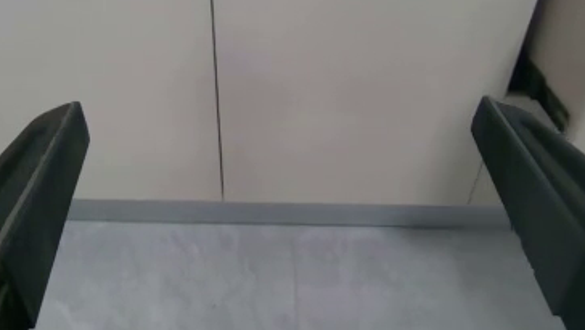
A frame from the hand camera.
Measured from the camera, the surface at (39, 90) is 0.735 m away.
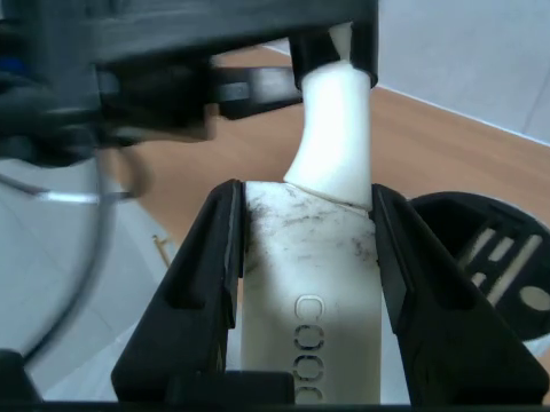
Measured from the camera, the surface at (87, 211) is 1.010 m away.
